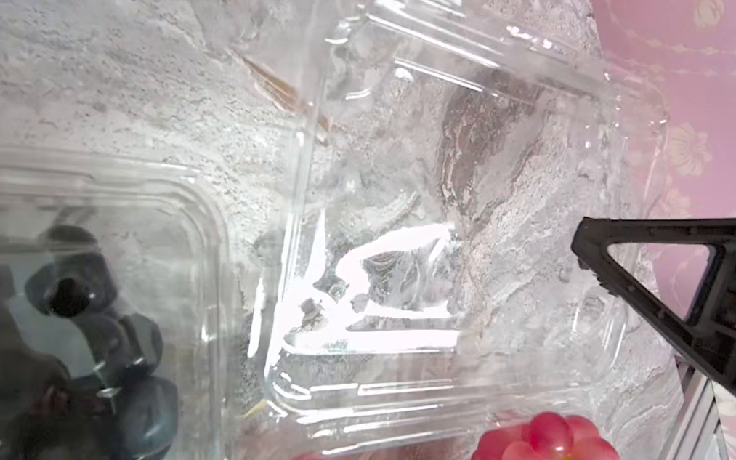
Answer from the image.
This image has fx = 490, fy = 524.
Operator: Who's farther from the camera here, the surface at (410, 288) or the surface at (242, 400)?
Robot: The surface at (410, 288).
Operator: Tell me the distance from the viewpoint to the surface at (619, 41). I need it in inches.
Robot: 18.7 inches.
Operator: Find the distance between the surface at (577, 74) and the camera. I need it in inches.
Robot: 15.4 inches.
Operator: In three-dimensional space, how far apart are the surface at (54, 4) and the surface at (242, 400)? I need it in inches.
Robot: 6.0 inches.
